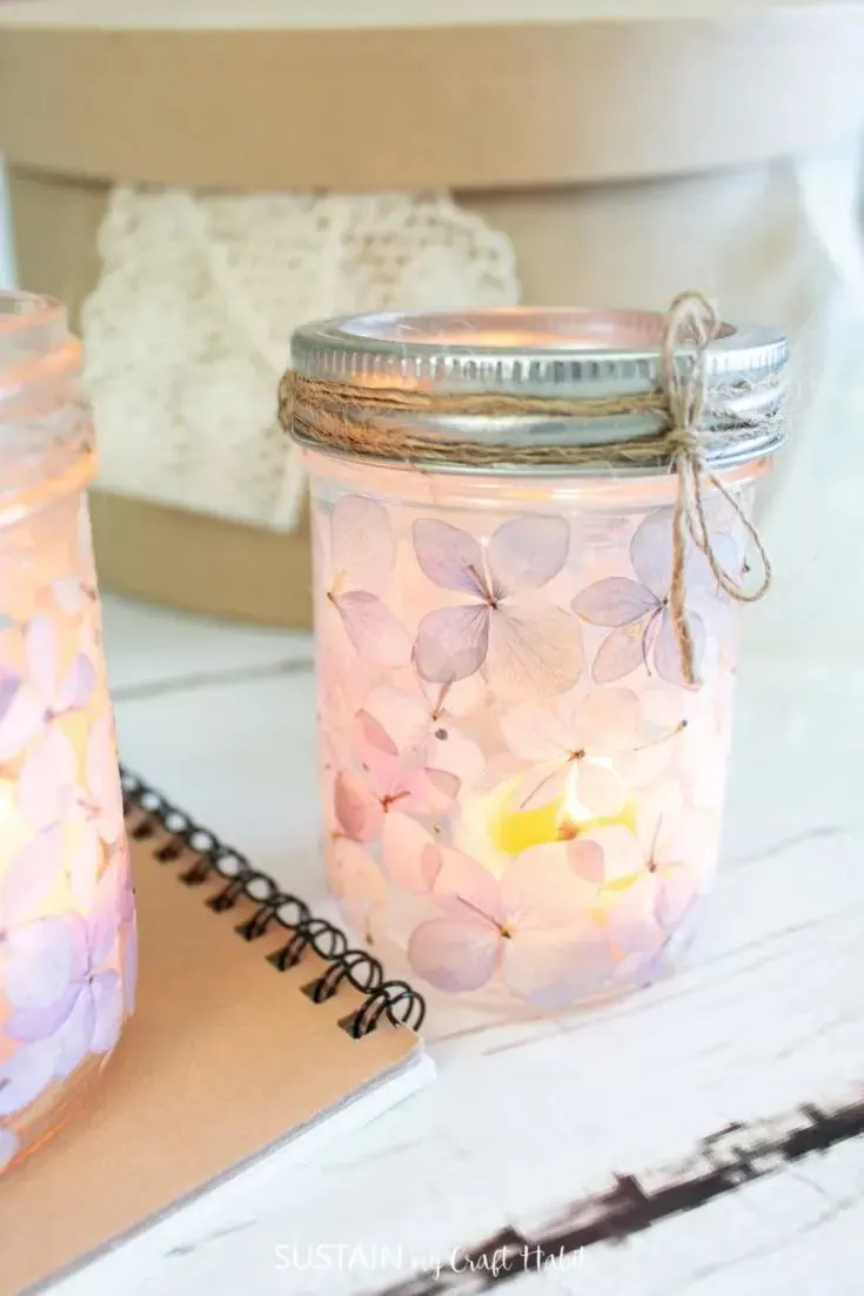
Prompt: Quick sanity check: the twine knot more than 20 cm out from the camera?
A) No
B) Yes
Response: B

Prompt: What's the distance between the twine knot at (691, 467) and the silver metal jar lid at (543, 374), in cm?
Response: 2.6 cm

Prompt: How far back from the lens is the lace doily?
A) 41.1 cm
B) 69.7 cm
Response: A

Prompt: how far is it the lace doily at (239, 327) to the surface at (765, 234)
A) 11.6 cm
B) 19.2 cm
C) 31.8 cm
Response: A

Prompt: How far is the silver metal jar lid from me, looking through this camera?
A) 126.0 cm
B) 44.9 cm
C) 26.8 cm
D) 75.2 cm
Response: C

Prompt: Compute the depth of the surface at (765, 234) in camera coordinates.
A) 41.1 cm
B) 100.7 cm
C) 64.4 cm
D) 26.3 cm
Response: A

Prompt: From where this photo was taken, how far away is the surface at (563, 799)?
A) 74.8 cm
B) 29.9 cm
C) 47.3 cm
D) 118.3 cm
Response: B

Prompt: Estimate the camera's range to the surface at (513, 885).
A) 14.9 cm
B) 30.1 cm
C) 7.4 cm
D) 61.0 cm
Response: B

